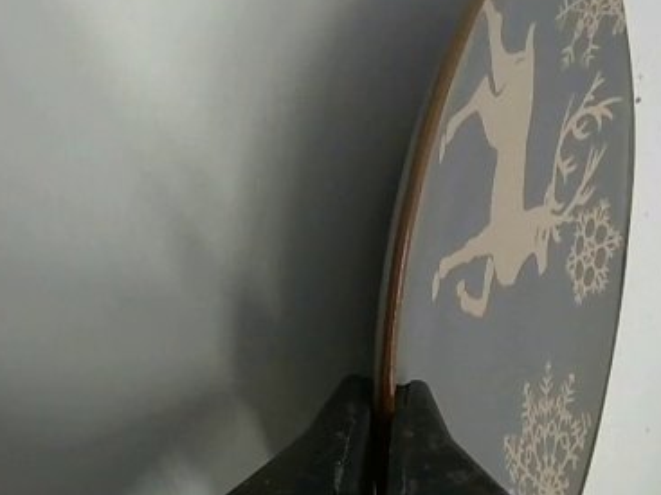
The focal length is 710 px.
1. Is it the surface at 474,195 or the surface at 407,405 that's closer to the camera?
The surface at 407,405 is closest.
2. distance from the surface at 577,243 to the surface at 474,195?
My estimate is 9.2 centimetres.
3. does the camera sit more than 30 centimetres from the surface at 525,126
No
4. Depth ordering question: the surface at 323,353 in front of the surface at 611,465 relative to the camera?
Yes
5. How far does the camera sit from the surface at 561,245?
That's 24.1 centimetres.
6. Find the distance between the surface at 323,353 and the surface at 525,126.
That's roughly 9.5 centimetres.
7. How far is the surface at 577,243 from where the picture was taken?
Roughly 25.2 centimetres from the viewpoint.
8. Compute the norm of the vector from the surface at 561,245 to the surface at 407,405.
They're about 13.8 centimetres apart.
